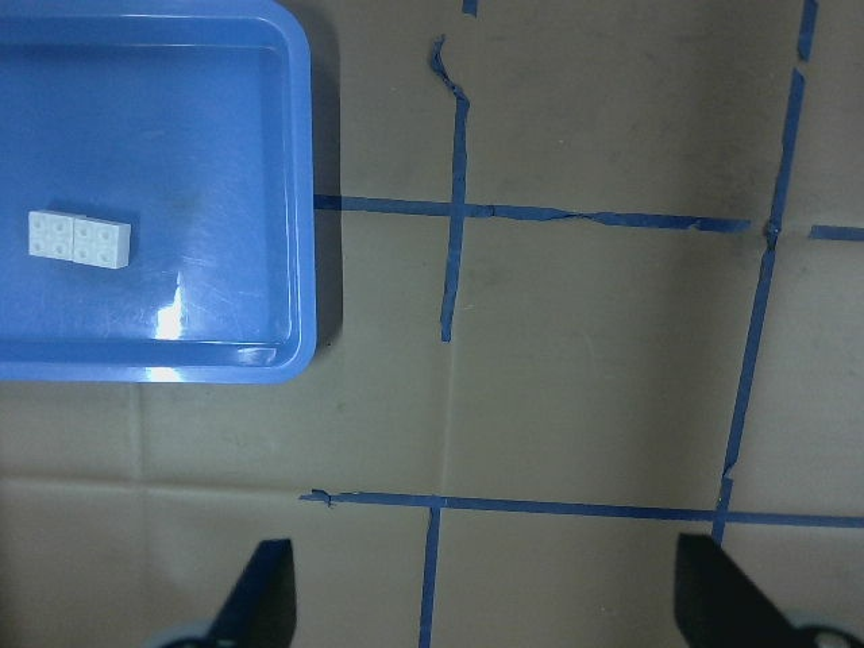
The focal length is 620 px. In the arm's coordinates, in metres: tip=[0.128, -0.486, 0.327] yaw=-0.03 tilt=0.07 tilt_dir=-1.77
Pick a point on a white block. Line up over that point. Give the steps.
White block: at (51, 232)
Where the gripper would land: (456, 328)
Offset right in the image ≈ -0.293 m
Offset up in the image ≈ 0.079 m
Image right, in the arm's axes = (cos(yaw), sin(yaw)) = (cos(-0.03), sin(-0.03)) = (1.000, -0.030)
Image up, in the arm's axes = (-sin(yaw), cos(yaw)) = (0.030, 1.000)
Move = offset right × image right + offset up × image up = -0.293 × (1.000, -0.030) + 0.079 × (0.030, 1.000) = (-0.291, 0.088) m
New position = tip + move = (0.128, -0.486) + (-0.291, 0.088) = (-0.163, -0.398) m
Length of the move = √((-0.291)² + 0.088²) = 0.304 m
Lined up before the move (within 0.02 m)? 0.304 ≥ 0.02, so no
